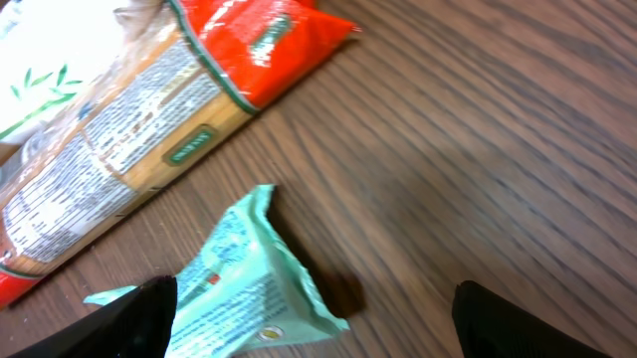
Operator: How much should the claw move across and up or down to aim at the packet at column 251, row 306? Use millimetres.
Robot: Left: 27 mm, down: 36 mm
